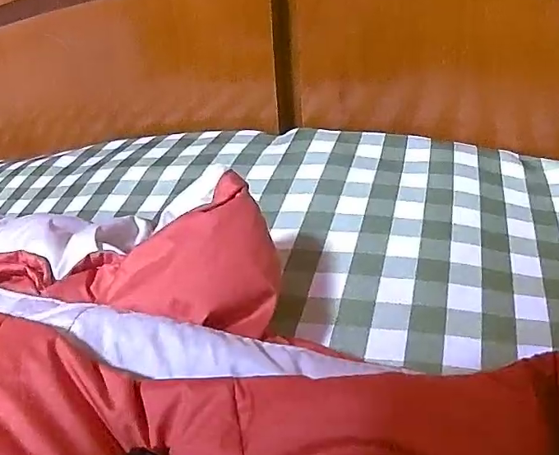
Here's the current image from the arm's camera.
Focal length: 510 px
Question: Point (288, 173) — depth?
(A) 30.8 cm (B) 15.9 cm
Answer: A

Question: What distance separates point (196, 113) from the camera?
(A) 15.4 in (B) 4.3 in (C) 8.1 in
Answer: A

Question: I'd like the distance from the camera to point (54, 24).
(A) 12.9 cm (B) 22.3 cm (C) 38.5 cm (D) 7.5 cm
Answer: C

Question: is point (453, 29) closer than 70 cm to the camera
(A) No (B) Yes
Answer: B

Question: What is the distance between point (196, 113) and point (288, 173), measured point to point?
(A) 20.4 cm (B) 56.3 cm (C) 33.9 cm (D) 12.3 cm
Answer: D

